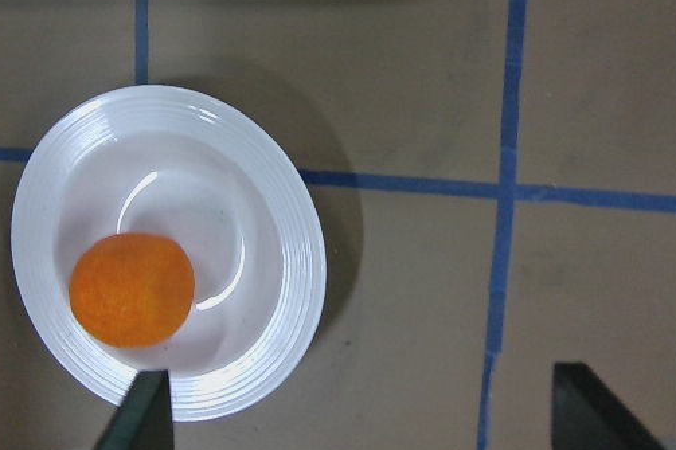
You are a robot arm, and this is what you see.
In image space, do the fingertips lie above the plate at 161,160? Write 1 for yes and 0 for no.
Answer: 0
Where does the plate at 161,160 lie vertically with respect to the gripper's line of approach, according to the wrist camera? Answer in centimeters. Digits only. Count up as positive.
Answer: +2.5
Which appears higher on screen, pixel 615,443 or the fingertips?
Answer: the fingertips
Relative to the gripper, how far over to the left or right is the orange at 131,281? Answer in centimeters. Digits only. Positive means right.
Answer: -12.2
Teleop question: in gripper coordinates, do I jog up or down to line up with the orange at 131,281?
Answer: down
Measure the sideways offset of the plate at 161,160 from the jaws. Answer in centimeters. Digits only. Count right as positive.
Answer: -11.3
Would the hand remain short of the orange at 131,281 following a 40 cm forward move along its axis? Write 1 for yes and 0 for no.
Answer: 0
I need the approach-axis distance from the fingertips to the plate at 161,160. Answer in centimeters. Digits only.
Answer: 26.2
